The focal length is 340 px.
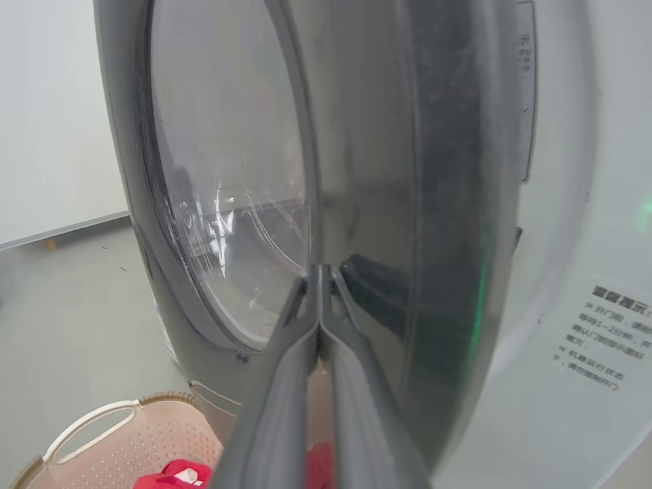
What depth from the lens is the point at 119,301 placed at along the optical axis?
29.55 inches

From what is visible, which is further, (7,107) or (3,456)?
(7,107)

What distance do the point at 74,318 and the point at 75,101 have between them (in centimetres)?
53.1

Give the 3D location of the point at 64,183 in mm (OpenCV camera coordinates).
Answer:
(-684, -160, 809)

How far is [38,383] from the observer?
544 mm

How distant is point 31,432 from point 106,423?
16.9cm

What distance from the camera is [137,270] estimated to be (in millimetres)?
864

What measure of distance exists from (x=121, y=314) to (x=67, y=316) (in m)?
0.11

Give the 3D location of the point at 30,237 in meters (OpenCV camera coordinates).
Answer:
(-0.767, -0.018, 0.795)

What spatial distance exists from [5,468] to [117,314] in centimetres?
33.5

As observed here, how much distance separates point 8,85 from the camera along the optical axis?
0.66 m

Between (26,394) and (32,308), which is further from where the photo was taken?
(32,308)

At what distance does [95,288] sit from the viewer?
2.548 feet

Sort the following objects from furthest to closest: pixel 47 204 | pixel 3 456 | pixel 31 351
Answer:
pixel 47 204
pixel 31 351
pixel 3 456

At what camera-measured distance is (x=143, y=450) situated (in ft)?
1.38

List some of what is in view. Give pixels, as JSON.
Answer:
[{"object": "door", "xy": [374, 170]}]

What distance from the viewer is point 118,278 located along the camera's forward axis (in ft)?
2.69

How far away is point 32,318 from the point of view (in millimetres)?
667
